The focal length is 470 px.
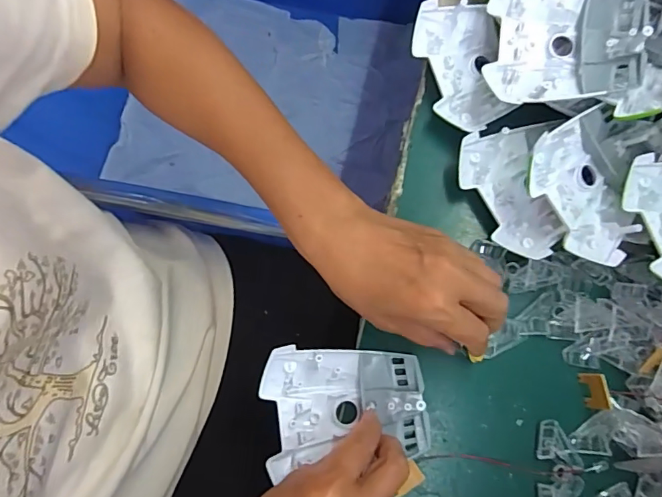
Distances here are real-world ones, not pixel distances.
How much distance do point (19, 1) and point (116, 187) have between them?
0.684 feet

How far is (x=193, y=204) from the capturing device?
43.9cm

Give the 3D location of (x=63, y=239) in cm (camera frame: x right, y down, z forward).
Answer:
(-16.9, -0.6, 32.3)

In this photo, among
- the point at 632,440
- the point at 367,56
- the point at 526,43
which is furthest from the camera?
the point at 367,56

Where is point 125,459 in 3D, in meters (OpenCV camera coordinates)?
(-0.154, 0.160, 0.380)

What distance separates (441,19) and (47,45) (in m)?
0.263

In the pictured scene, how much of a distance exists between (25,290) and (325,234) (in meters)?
0.160

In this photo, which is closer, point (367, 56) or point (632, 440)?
point (632, 440)

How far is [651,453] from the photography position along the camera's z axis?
0.300 meters

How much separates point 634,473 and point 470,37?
348 millimetres

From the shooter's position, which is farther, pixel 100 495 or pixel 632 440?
pixel 100 495

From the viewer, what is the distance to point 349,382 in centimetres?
34.1

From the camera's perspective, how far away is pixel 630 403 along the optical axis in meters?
0.319

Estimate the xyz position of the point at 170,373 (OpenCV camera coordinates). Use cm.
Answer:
(-13.4, 10.6, 41.9)

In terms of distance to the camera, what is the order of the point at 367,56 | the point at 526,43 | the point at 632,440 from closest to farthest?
the point at 632,440, the point at 526,43, the point at 367,56

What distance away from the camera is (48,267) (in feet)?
0.937

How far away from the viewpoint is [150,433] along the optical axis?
39.5cm

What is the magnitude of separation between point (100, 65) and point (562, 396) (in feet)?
1.288

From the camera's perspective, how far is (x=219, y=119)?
312 mm

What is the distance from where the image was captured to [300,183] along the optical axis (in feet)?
1.001

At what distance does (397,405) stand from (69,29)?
1.006 ft

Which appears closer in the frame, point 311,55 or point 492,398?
point 492,398

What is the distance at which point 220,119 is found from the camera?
1.020 ft
